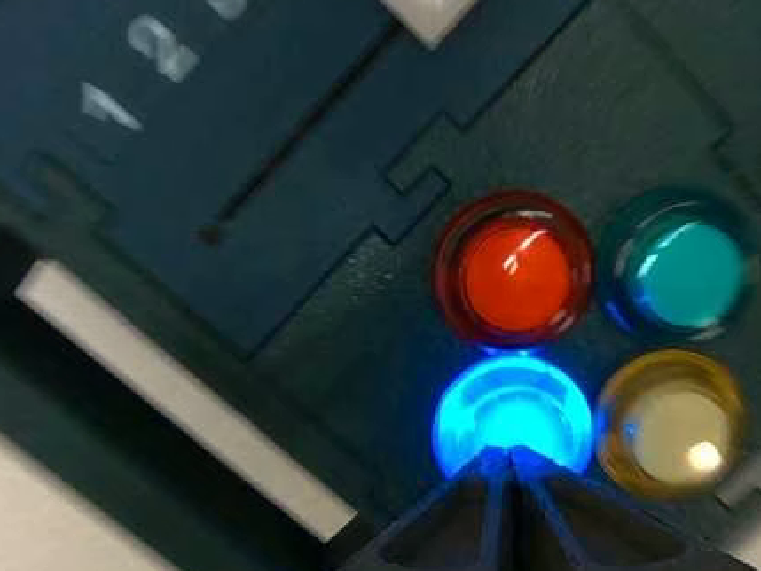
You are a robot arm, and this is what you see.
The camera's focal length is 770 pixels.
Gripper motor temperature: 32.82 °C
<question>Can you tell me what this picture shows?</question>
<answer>It shows a close-up of a dark panel with four round, coloured buttons, a slot beside some white numbers, and part of a dark gripper at the bottom edge.</answer>
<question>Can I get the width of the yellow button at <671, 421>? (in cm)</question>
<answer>About 2.8 cm</answer>
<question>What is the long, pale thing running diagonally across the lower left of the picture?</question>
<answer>It is a straight, whitish strip set against a dark background.</answer>
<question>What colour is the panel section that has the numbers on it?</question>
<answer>It is dark blue.</answer>
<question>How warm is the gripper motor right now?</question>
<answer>The gripper motor is at 32.82 °C.</answer>
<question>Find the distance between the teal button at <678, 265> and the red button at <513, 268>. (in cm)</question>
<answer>About 3.2 cm</answer>
